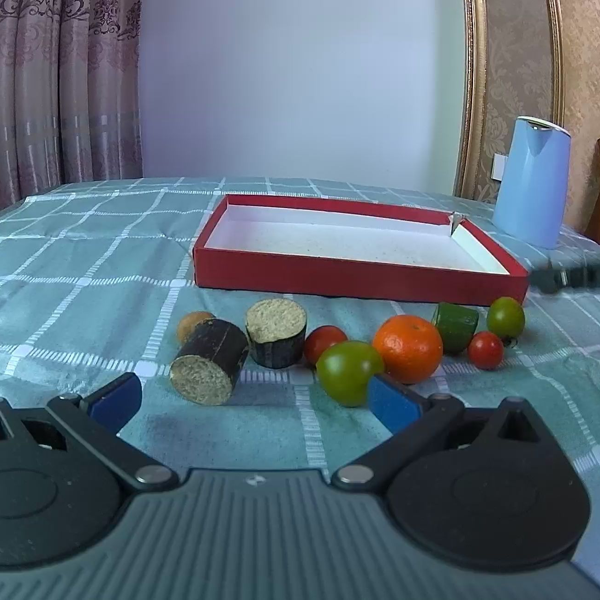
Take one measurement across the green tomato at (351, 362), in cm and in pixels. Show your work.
Physical span ≈ 3.3 cm
Endpoints: (331, 397), (364, 342)
Span in the image = √((364 - 331)² + (397 - 342)²) = 64 px
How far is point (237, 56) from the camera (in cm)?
103.8
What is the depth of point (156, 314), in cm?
24.0
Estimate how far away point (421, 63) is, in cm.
88.4
